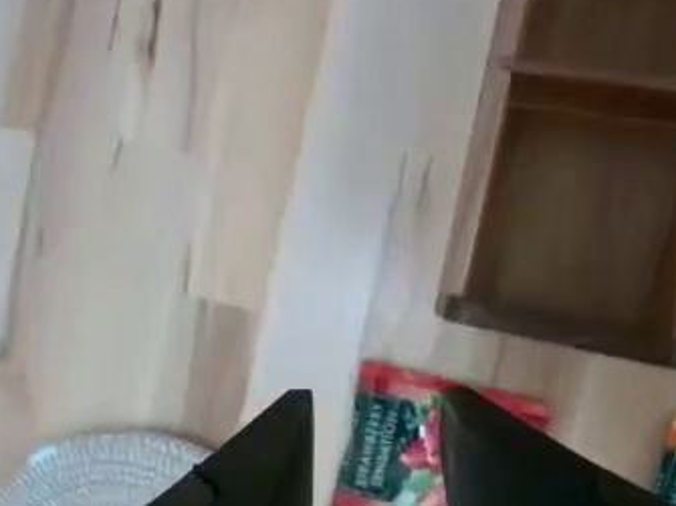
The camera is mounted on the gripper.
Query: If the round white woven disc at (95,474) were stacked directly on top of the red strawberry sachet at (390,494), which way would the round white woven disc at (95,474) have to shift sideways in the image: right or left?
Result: right
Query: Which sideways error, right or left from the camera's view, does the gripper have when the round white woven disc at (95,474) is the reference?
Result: right
